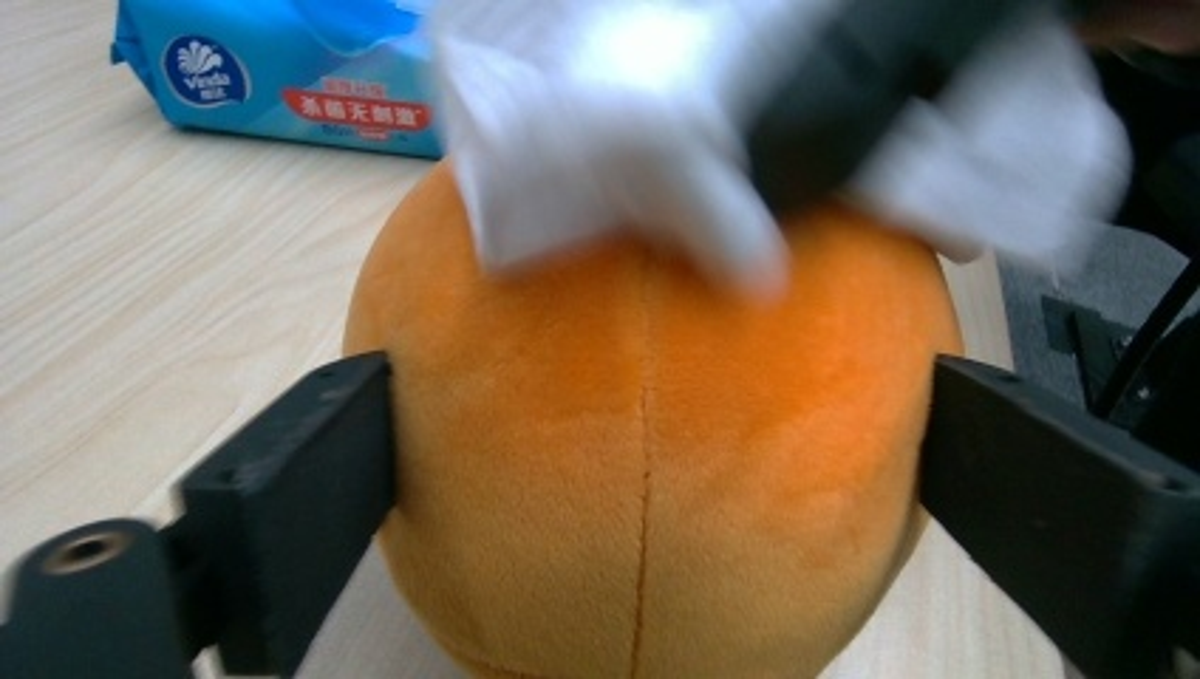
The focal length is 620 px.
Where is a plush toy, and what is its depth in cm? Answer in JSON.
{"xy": [655, 521], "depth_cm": 6.8}
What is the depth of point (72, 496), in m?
0.156
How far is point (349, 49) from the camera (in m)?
0.236
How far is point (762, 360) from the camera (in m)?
0.070
